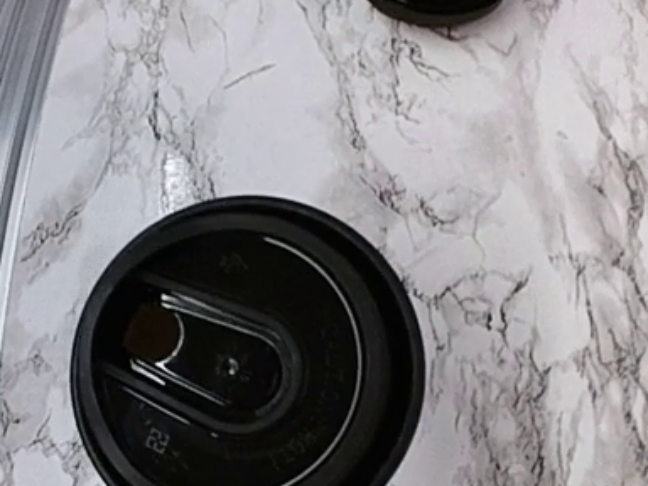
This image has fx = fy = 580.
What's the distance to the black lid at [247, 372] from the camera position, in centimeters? 12 cm
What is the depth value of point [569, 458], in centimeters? 22 cm
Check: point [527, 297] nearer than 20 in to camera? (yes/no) yes
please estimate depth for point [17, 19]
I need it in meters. 0.33 m
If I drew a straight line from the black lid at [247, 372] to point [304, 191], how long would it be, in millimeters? 155 mm
